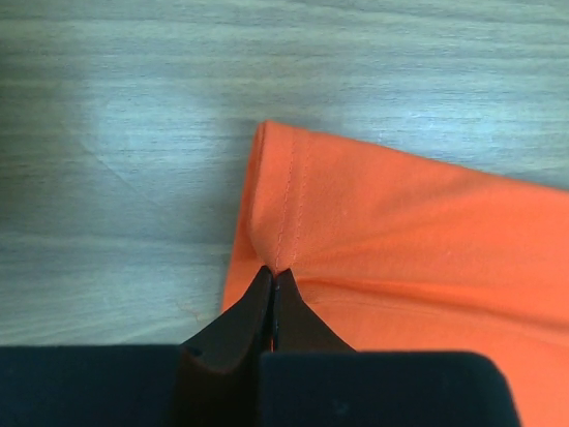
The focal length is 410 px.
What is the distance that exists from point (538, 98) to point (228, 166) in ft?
0.48

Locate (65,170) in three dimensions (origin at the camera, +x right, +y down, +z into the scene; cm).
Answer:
(-9.1, -1.8, 17.0)

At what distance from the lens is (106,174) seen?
0.17 meters

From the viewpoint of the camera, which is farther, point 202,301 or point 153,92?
point 202,301

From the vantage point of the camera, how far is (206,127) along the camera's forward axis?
17.2 cm

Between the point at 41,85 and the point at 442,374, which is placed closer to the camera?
the point at 442,374

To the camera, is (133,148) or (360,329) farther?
(360,329)

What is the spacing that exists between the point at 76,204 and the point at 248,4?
109mm

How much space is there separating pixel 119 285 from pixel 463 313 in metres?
0.17

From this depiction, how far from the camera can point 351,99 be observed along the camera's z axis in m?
0.18

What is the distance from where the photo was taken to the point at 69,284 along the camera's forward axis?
0.18 meters

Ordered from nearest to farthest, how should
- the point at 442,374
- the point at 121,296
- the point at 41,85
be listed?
the point at 442,374, the point at 41,85, the point at 121,296

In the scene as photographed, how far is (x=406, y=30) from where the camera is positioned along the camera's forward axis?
6.76 inches

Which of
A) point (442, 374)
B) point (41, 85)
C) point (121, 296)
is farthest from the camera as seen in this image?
point (121, 296)

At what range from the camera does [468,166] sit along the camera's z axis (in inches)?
7.39

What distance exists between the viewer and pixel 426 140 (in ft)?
0.60

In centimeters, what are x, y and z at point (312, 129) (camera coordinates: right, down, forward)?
(1.2, -3.6, 17.7)

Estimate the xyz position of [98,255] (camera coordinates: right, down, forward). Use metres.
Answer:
(-0.082, 0.019, 0.179)

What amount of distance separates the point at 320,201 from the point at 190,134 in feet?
0.20

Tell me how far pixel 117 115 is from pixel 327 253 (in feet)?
0.35

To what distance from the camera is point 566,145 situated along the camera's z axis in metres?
0.19

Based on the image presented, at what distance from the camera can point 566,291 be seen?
20.4cm

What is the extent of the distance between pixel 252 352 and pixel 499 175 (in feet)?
0.54
